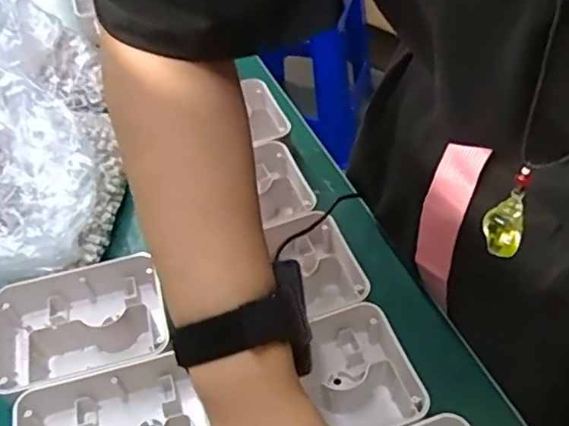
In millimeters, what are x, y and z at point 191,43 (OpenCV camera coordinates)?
(-43, -76, 294)

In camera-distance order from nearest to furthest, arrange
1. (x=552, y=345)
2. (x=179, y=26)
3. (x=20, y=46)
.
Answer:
(x=179, y=26) → (x=552, y=345) → (x=20, y=46)

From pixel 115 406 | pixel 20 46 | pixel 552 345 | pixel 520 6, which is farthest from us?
pixel 20 46

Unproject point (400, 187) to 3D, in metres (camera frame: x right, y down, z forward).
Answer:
(0.087, -0.017, 0.460)

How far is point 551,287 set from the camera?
0.364 meters

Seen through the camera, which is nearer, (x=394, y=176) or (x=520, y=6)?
(x=520, y=6)

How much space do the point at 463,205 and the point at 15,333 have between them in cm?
35.3

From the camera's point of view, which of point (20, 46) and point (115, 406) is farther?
point (20, 46)

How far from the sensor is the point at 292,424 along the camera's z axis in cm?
29.9

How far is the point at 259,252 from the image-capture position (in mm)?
321

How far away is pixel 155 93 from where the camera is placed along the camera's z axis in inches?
12.17

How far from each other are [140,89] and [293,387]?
0.550 ft

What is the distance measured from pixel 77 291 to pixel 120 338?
6.5 centimetres

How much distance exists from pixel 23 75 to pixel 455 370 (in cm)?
44.9

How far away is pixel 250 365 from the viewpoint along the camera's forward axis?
0.300m

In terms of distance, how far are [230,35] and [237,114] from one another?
0.041 m

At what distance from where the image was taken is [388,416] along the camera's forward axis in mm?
413

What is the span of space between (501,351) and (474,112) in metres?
0.227

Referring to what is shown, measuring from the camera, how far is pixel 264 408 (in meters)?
0.298

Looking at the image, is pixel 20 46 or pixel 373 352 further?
pixel 20 46

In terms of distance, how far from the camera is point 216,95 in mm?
315

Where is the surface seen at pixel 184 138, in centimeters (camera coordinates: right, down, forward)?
(-5.0, -3.6, 31.5)

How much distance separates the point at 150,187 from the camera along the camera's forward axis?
32.3 centimetres
